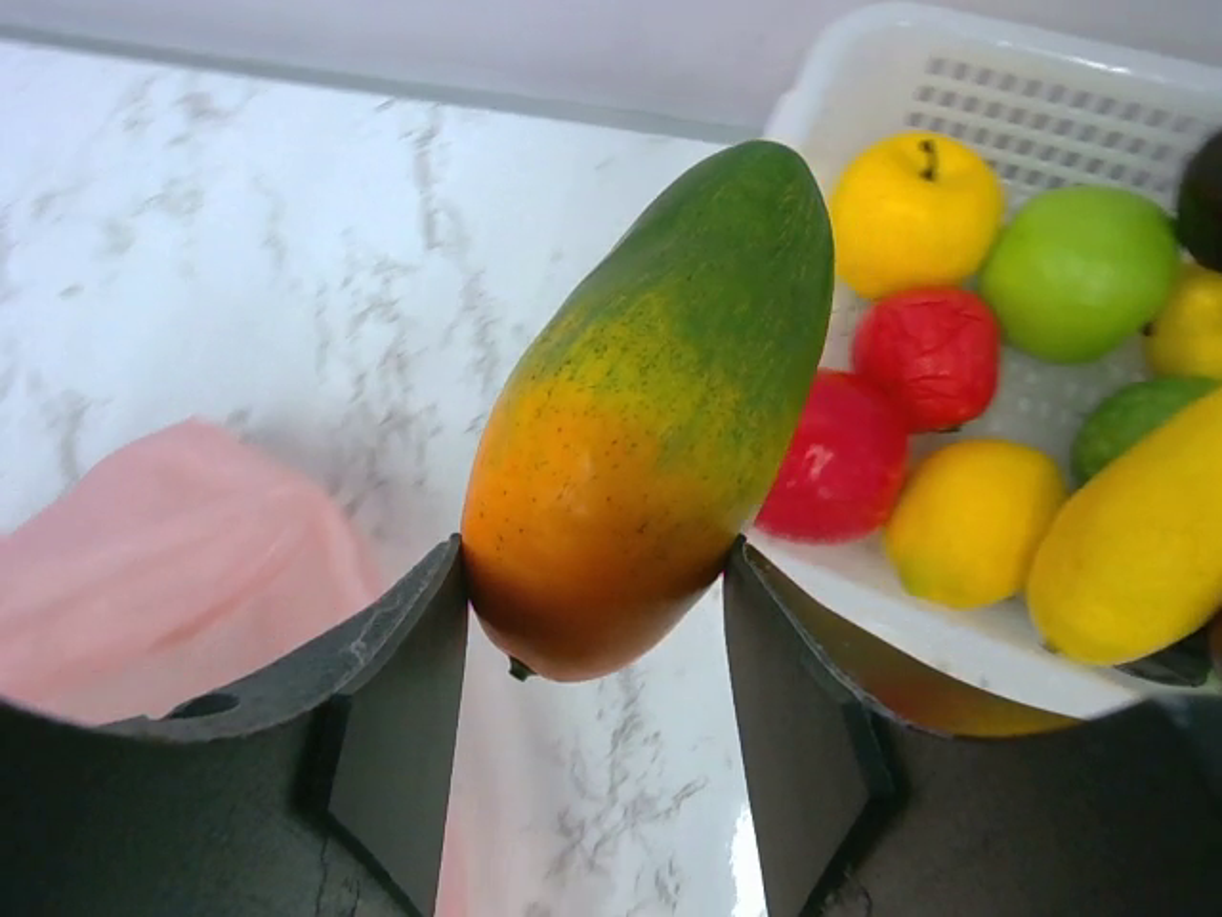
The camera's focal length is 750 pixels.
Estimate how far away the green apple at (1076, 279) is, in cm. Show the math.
True span ≈ 7.9 cm
Edges: (1038, 358), (1122, 189)
Span in pixels = √((1122 - 1038)² + (358 - 189)²) = 189 px
Distance from the camera = focal length × true span / span in pixels = 750 × 7.9 / 189 = 31.3 cm
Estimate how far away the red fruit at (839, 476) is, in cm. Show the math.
True span ≈ 6.9 cm
Edges: (813, 541), (875, 391)
Span in pixels = √((875 - 813)² + (541 - 391)²) = 162 px
Distance from the camera = focal length × true span / span in pixels = 750 × 6.9 / 162 = 31.9 cm
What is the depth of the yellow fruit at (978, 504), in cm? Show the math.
True span ≈ 7.2 cm
Edges: (932, 598), (1009, 444)
Span in pixels = √((1009 - 932)² + (598 - 444)²) = 172 px
Distance from the camera = focal length × true span / span in pixels = 750 × 7.2 / 172 = 31.4 cm
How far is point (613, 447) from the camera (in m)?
0.129
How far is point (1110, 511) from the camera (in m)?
0.256
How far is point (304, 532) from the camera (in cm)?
30.2
